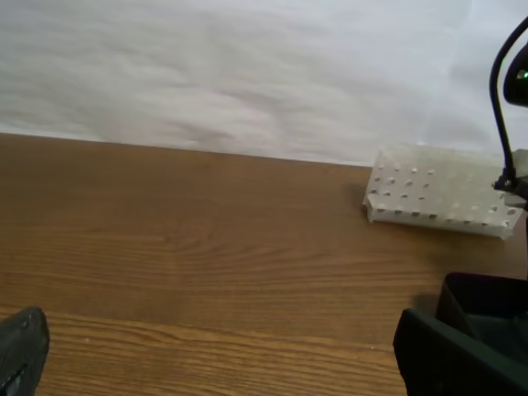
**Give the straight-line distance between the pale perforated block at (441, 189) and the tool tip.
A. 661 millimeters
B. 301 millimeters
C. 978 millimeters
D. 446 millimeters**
D

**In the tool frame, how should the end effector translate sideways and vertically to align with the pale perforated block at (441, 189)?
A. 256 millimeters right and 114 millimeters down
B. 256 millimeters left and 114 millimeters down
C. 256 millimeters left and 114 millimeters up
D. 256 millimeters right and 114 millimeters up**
A

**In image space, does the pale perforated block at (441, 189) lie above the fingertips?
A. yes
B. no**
A

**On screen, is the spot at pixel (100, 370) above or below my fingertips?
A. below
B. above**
A

